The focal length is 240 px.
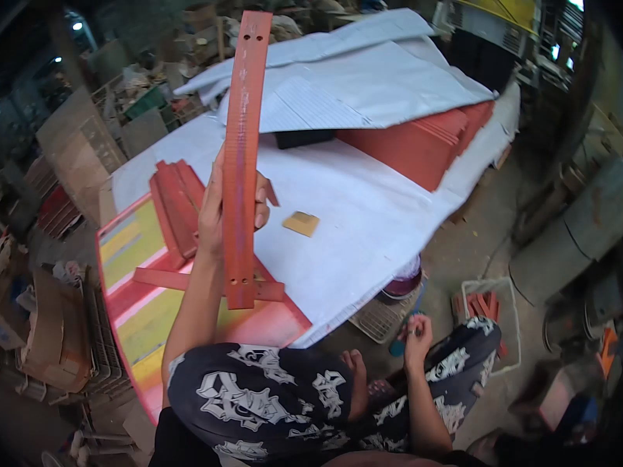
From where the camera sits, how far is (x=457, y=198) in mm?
534

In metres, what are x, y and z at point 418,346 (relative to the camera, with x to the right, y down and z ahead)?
(0.234, 0.245, 0.442)

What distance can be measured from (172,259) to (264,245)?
21.4 cm

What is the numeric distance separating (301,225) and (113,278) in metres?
0.511

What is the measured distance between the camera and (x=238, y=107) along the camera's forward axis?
21.9 centimetres

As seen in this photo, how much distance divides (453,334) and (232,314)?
1.844 feet

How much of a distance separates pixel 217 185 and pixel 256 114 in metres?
0.089

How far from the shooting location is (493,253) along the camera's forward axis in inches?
45.87

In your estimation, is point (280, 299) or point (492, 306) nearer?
point (280, 299)

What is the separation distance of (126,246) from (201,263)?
0.419 m

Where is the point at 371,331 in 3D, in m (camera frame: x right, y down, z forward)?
(0.242, 0.389, 0.878)

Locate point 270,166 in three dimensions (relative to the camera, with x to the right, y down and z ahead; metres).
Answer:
(-0.113, -0.187, 0.641)

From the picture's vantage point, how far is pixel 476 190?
1396mm

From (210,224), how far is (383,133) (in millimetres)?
465

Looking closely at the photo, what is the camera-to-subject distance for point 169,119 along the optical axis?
1.634 metres

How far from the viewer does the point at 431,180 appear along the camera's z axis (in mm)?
519

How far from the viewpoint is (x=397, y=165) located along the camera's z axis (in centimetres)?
56.9

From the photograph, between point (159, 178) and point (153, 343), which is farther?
point (159, 178)

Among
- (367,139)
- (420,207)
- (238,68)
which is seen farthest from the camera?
(367,139)

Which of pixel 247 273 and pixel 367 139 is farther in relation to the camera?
pixel 367 139

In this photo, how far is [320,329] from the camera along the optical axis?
1.323 feet

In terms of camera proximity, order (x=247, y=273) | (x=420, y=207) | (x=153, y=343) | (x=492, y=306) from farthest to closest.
1. (x=492, y=306)
2. (x=420, y=207)
3. (x=153, y=343)
4. (x=247, y=273)

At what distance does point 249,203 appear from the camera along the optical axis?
0.839 ft
